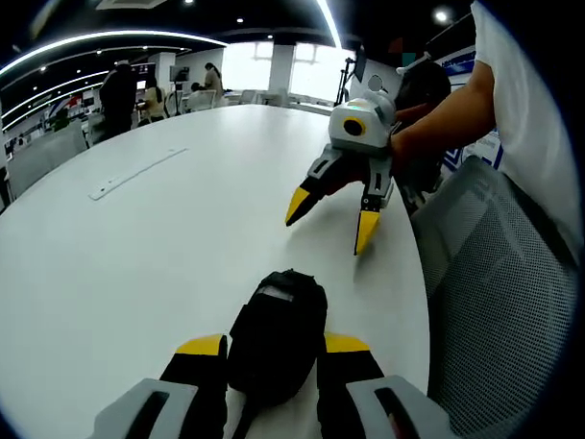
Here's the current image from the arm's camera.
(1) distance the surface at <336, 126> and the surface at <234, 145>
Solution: Around 39.2 cm.
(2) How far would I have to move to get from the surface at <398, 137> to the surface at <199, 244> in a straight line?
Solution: Around 34.0 cm.
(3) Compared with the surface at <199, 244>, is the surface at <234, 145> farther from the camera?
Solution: Yes.
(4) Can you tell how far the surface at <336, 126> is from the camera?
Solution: Around 22.5 cm.
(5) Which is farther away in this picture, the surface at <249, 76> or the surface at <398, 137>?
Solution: The surface at <249, 76>.
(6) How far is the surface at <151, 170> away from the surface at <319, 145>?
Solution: Around 50.5 cm.
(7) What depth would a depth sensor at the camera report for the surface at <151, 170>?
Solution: Around 37.6 cm.
